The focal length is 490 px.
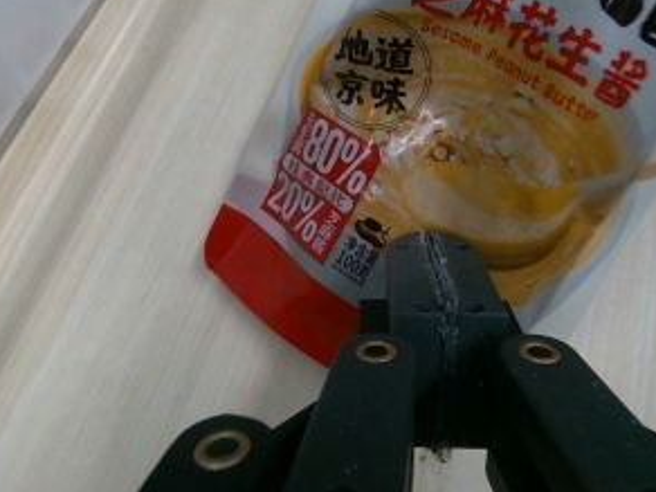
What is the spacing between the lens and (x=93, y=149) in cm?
15.5

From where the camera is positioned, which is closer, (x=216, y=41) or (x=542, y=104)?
(x=542, y=104)

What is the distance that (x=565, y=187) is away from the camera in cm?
10.9

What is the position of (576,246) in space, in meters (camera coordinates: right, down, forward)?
(0.061, 0.000, 0.113)

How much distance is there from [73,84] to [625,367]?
0.621 ft

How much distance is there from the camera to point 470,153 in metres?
0.114

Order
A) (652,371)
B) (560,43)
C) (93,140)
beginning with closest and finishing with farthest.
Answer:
1. (560,43)
2. (652,371)
3. (93,140)

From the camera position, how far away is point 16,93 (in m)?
0.149

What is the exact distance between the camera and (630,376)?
13.1cm

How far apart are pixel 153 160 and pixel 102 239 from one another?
28mm

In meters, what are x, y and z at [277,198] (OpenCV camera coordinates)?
(-0.013, -0.012, 0.130)

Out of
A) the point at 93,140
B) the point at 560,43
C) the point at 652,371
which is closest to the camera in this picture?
the point at 560,43

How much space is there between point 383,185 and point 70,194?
9.4 centimetres

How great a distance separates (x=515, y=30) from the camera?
0.339 ft

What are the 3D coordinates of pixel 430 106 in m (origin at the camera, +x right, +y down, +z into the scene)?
(0.024, -0.033, 0.114)

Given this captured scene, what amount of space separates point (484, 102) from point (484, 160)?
0.044 feet

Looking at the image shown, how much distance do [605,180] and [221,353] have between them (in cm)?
10.6

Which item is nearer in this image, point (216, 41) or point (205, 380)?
point (205, 380)

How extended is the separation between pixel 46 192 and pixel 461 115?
0.120m

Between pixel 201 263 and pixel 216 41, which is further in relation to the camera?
pixel 216 41

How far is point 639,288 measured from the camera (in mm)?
139

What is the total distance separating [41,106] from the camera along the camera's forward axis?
16.0cm

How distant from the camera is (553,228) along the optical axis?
11.2 centimetres
